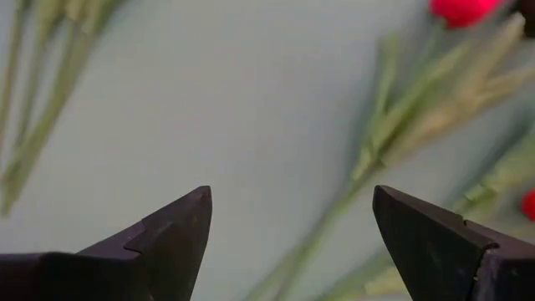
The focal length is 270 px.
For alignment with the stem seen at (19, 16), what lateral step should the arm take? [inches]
9.0 inches left

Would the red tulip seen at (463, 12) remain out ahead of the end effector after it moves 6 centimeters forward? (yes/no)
Yes

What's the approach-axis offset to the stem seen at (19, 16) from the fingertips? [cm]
16.1 centimeters

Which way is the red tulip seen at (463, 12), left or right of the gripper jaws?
Right

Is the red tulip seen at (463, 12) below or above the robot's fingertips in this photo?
Above

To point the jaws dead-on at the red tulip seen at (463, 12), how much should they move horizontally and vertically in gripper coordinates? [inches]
3.9 inches right and 3.0 inches up

